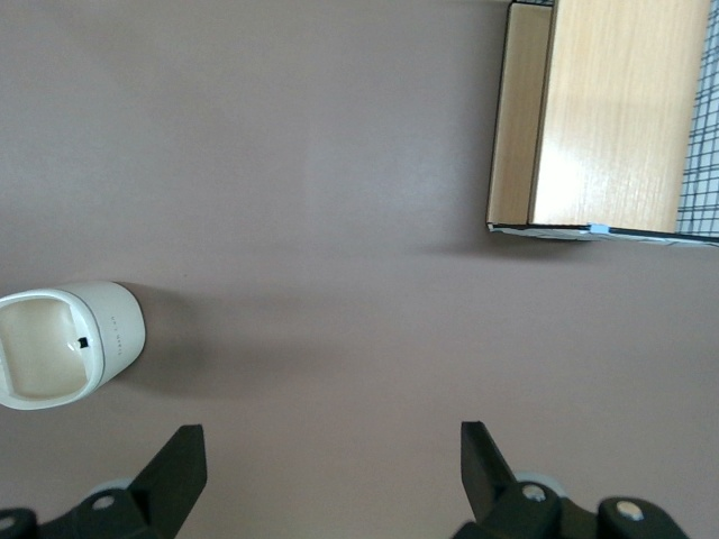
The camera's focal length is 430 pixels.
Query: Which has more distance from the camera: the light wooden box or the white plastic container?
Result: The white plastic container.
